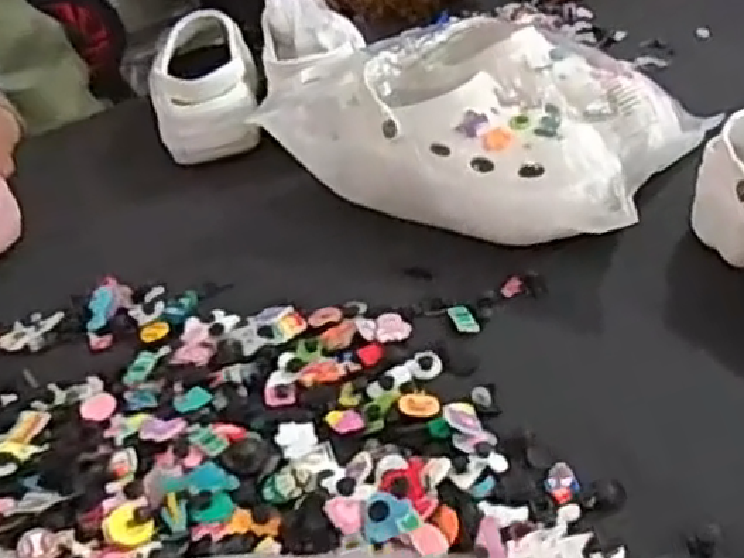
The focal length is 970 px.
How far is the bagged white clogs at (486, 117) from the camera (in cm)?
86.4
